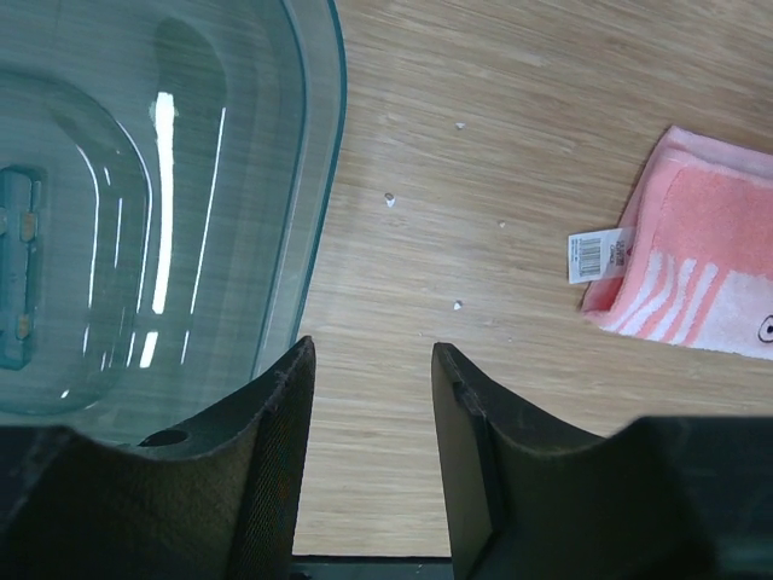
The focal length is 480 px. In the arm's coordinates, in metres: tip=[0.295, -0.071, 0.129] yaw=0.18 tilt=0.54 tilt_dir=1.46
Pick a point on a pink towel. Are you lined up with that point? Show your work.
Pink towel: at (696, 286)
Where the gripper would land: (342, 249)
Offset right in the picture: about 0.225 m
Offset up in the picture: about -0.033 m
Picture right, in the arm's axes = (cos(yaw), sin(yaw)) = (cos(0.18), sin(0.18)) = (0.984, 0.179)
Picture up, in the arm's axes = (-sin(yaw), cos(yaw)) = (-0.179, 0.984)
Move = offset right * picture right + offset up * picture up = 0.225 * (0.984, 0.179) + (-0.033) * (-0.179, 0.984) = (0.227, 0.008) m
New position = tip + move = (0.295, -0.071) + (0.227, 0.008) = (0.522, -0.063) m
Length of the move = sqrt(0.227^2 + 0.008^2) = 0.227 m
Lined up (within 0.02 m)? 0.227 >= 0.02, so no
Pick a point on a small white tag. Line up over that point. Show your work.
Small white tag: at (599, 254)
Where the gripper would land: (342, 249)
Offset right in the picture: about 0.154 m
Offset up in the picture: about -0.009 m
Picture right, in the arm's axes = (cos(yaw), sin(yaw)) = (cos(0.18), sin(0.18)) = (0.984, 0.179)
Picture up, in the arm's axes = (-sin(yaw), cos(yaw)) = (-0.179, 0.984)
Move = offset right * picture right + offset up * picture up = 0.154 * (0.984, 0.179) + (-0.009) * (-0.179, 0.984) = (0.153, 0.019) m
New position = tip + move = (0.295, -0.071) + (0.153, 0.019) = (0.448, -0.052) m
Length of the move = sqrt(0.153^2 + 0.019^2) = 0.154 m
Lined up already (within 0.02 m)? 0.154 >= 0.02, so no
